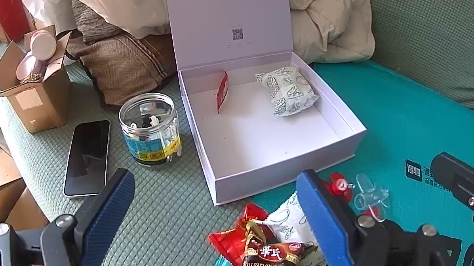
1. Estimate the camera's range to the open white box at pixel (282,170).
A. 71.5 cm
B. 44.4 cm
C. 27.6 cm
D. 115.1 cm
C.
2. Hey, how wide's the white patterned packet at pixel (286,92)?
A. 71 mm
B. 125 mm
A.
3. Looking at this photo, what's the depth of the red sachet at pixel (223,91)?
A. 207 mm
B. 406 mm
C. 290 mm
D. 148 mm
B.
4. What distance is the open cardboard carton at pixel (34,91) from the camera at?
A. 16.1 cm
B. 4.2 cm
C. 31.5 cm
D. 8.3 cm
C.
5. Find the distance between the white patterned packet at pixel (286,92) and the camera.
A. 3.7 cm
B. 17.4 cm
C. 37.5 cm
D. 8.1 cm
C.
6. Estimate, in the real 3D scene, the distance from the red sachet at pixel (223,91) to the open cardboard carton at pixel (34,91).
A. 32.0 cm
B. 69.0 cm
A.
